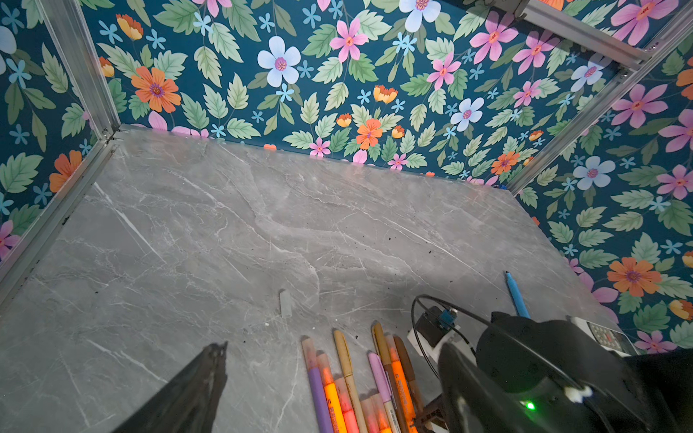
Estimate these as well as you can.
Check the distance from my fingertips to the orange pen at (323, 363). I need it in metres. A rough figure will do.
0.28 metres.
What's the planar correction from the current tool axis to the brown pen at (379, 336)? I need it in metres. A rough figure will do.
Right: 0.08 metres, down: 0.24 metres.
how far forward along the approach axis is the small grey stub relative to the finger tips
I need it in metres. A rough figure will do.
0.23 metres.
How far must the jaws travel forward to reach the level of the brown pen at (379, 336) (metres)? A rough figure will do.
0.20 metres.
